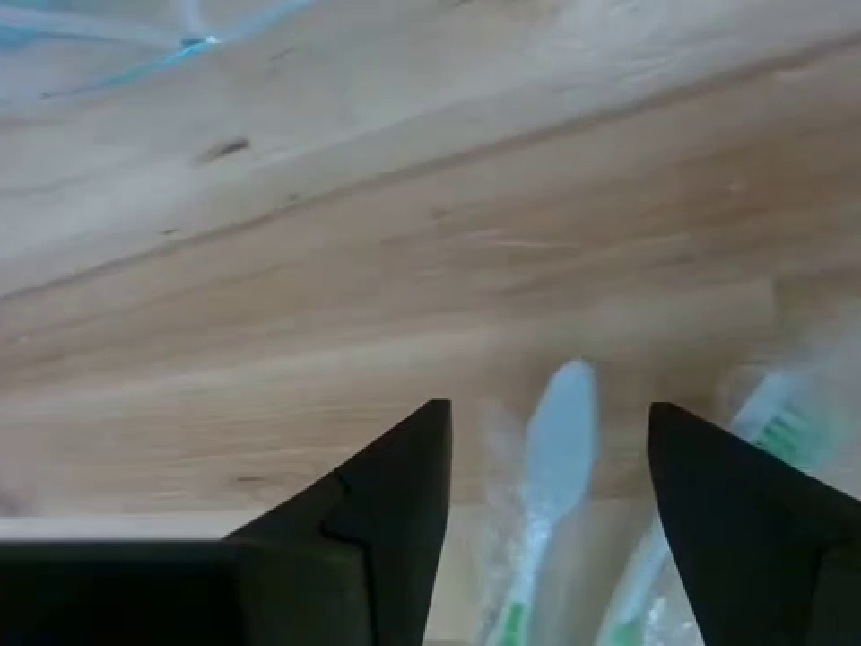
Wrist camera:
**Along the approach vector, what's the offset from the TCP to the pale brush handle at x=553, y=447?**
0.014 meters

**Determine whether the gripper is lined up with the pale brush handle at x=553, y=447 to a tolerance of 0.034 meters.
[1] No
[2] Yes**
[2] Yes

